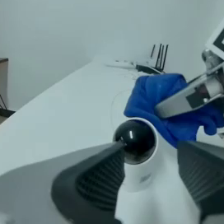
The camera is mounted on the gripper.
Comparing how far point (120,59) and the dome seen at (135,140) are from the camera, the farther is point (120,59).
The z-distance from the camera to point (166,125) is 7.2in.
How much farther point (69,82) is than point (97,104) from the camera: 6.1in.
